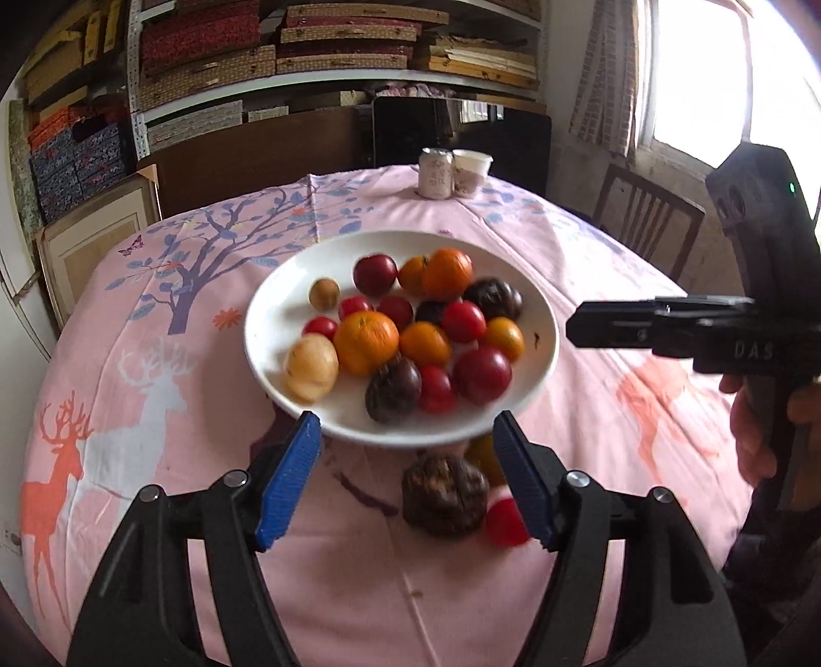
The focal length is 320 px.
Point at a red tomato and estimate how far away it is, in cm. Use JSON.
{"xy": [463, 320], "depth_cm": 21.9}
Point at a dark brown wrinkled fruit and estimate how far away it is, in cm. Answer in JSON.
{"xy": [443, 489], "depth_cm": 13.6}
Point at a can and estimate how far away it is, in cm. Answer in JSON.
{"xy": [434, 160], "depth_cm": 49.2}
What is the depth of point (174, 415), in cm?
19.6
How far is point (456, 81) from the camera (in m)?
1.07
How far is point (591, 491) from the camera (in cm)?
6.6
